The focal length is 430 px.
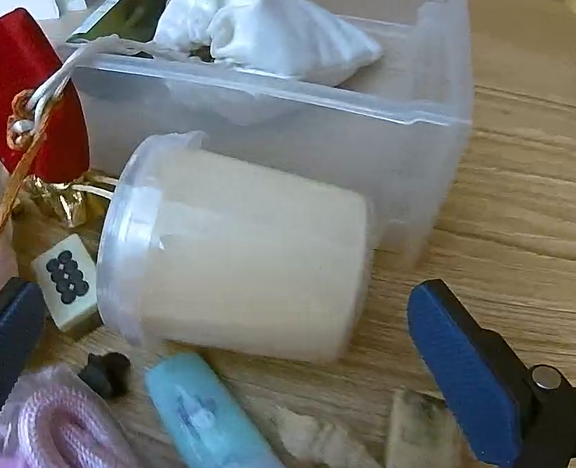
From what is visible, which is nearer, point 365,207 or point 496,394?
point 496,394

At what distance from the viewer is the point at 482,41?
232 millimetres

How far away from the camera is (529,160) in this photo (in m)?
0.18

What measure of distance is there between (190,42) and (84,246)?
3.88 inches

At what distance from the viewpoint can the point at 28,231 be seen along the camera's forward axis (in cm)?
17.6

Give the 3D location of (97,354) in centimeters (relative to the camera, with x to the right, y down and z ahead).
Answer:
(-6.9, 4.7, 14.7)

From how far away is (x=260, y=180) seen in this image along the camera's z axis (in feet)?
0.38

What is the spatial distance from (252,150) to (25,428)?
115mm

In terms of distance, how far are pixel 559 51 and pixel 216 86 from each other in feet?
0.79

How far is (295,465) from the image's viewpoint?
4.99 inches

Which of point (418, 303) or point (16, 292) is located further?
point (418, 303)

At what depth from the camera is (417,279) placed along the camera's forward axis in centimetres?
16.0

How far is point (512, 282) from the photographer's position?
0.15 metres

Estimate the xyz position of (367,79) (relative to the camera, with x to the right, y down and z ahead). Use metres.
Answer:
(0.043, -0.078, 0.213)

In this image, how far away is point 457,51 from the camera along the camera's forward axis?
10.9 centimetres

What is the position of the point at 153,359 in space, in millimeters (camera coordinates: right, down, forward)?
(-47, 46, 147)

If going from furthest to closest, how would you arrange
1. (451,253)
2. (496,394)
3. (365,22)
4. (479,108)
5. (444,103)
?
(365,22), (479,108), (451,253), (444,103), (496,394)

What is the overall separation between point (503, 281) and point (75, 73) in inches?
6.86

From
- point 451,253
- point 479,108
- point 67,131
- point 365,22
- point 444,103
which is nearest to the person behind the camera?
point 444,103

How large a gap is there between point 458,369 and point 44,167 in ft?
0.48

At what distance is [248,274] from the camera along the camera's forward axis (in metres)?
0.10

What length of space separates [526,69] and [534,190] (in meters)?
0.09

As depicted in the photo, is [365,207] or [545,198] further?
[545,198]
